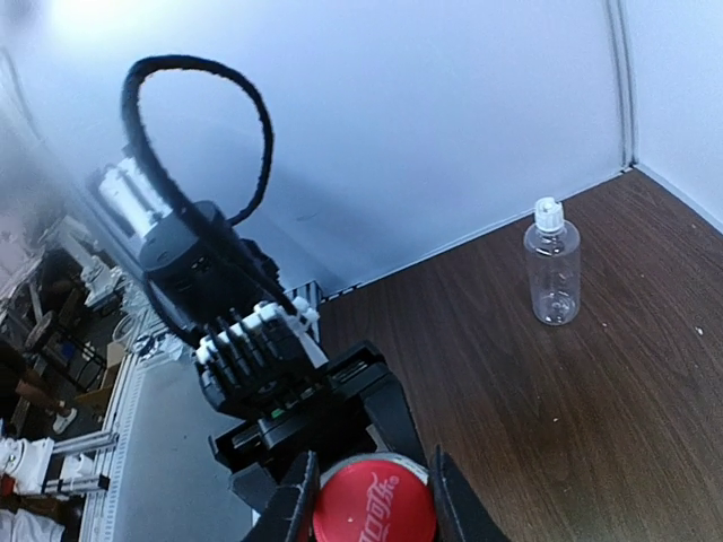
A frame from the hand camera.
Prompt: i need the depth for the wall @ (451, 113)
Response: The depth is 58.6 centimetres.

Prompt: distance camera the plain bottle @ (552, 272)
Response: I'd say 41.9 centimetres.

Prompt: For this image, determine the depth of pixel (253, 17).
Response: 44.6 centimetres or so.

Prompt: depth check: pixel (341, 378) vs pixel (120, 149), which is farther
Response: pixel (120, 149)

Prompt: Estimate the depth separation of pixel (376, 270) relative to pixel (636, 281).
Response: About 28.8 centimetres.

